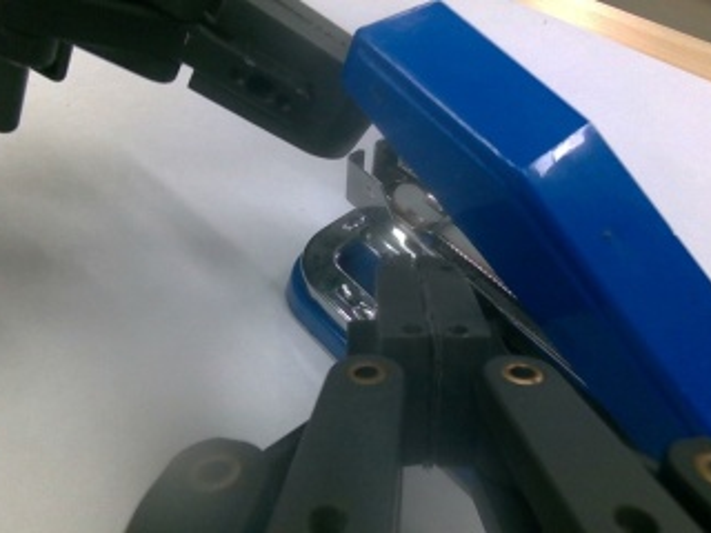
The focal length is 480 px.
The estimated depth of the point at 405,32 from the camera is 8.6 cm.
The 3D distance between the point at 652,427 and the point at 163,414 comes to 10.2 cm.
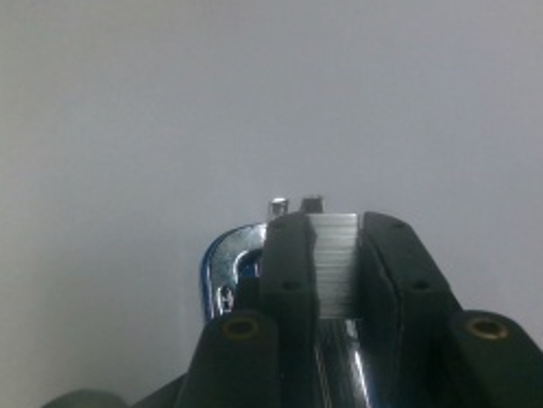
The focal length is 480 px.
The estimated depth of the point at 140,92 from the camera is 19.0 cm.
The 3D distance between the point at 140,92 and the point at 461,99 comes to 13.0 cm.
